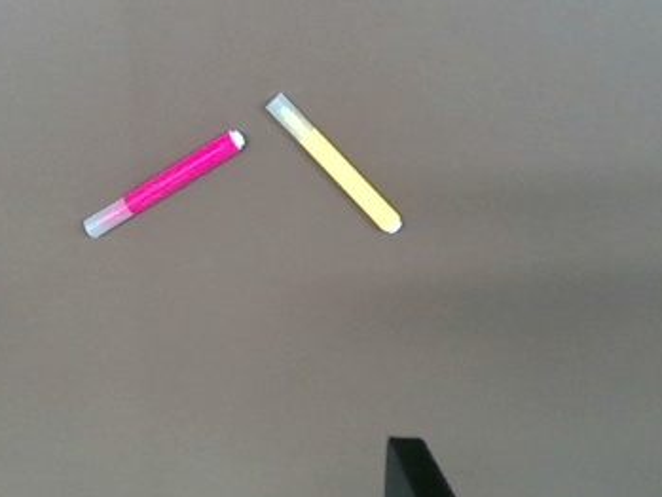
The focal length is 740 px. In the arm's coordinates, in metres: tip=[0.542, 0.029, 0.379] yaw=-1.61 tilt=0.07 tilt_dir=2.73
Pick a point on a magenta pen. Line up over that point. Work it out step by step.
Magenta pen: at (222, 148)
Going straight down, the gripper lands at: (218, 170)
Offset right in the image ~ 0.003 m
Offset up in the image ~ 0.017 m
Image right, in the arm's axes = (cos(yaw), sin(yaw)) = (cos(-1.61), sin(-1.61)) = (-0.039, -0.999)
Image up, in the arm's axes = (-sin(yaw), cos(yaw)) = (0.999, -0.039)
Move = offset right * image right + offset up * image up = 0.003 * (-0.039, -0.999) + 0.017 * (0.999, -0.039) = (0.017, -0.004) m
New position = tip + move = (0.542, 0.029) + (0.017, -0.004) = (0.559, 0.025) m
Length of the move = sqrt(0.017**2 + (-0.004)**2) = 0.017 m
Lined up before moving (within 0.02 m)? 0.017 < 0.02, so yes
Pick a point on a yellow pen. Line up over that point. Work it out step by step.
Yellow pen: at (281, 107)
Going straight down, the gripper lands at: (218, 170)
Offset right in the image ~ 0.045 m
Offset up in the image ~ 0.047 m
Image right, in the arm's axes = (cos(yaw), sin(yaw)) = (cos(-1.61), sin(-1.61)) = (-0.039, -0.999)
Image up, in the arm's axes = (-sin(yaw), cos(yaw)) = (0.999, -0.039)
Move = offset right * image right + offset up * image up = 0.045 * (-0.039, -0.999) + 0.047 * (0.999, -0.039) = (0.045, -0.047) m
New position = tip + move = (0.542, 0.029) + (0.045, -0.047) = (0.587, -0.018) m
Length of the move = sqrt(0.045**2 + (-0.047)**2) = 0.065 m
Lined up before moving (within 0.02 m)? 0.065 >= 0.02, so no
